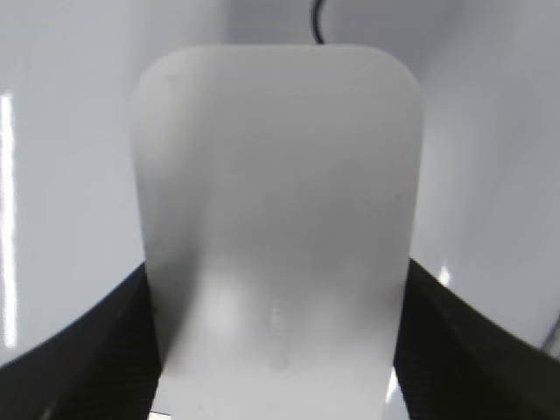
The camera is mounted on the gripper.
- I need to know which of the eraser at (277,201) and the spot at (528,198) is farther from the camera.
- The spot at (528,198)
- I'm trying to figure out if the spot at (536,190) or the spot at (360,125) is closer to the camera. Which?
- The spot at (360,125)
- How far is the spot at (528,198) away from the eraser at (277,201)? Roughly is fine.
- About 16 cm
- Which is nearest the camera out of the spot at (58,12) and the spot at (387,311)?
- The spot at (387,311)
- From this vantage point, how far off is the spot at (85,71)? Roughly is fine.
- About 18 cm
- How far is the spot at (62,281) from me, looking through this camera? Roughly is fine.
- About 22 cm
